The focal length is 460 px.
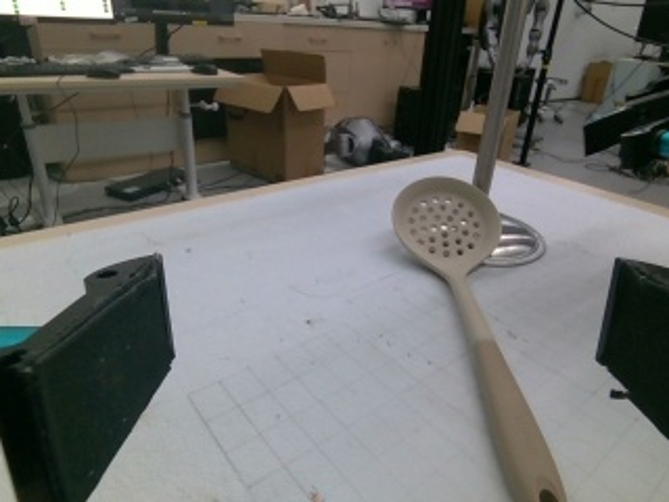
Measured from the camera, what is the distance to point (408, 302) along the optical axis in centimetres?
36.0

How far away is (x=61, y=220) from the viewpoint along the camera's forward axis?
1.952 m

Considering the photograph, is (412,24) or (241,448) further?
(412,24)

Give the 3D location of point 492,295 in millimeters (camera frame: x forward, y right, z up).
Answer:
(375, 131, -37)

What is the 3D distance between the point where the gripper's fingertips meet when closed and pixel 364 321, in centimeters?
22.6

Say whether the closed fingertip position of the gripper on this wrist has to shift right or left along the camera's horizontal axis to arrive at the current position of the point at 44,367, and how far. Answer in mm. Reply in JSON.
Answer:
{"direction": "left", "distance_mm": 46}

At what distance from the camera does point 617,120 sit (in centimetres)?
33.0

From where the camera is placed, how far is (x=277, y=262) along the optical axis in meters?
0.409

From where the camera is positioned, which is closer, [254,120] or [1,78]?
[1,78]

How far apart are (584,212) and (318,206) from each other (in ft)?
1.094

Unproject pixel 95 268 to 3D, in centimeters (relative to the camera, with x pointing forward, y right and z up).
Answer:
(38.4, -20.2, -1.5)

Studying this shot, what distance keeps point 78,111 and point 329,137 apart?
4.317 ft

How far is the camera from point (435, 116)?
2520 mm

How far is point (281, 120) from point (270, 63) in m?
0.498

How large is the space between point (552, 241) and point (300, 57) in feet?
7.385

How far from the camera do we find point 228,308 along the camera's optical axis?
34.2 cm

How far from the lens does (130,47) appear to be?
7.327 feet

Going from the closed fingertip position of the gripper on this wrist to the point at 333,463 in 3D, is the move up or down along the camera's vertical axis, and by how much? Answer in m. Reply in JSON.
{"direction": "down", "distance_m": 0.099}

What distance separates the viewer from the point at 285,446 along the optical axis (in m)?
0.235

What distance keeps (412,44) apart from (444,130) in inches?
41.84

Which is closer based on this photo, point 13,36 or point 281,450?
point 281,450

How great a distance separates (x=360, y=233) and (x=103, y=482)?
1.045 feet

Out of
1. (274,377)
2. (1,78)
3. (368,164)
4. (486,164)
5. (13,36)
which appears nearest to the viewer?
(274,377)

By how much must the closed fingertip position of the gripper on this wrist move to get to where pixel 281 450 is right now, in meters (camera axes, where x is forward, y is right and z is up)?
(0.119, -0.038, -0.095)

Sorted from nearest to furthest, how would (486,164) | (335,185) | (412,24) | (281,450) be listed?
(281,450), (486,164), (335,185), (412,24)

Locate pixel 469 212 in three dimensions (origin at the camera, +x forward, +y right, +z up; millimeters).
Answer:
(441, 132, 38)

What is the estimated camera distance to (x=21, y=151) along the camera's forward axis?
2.284 m
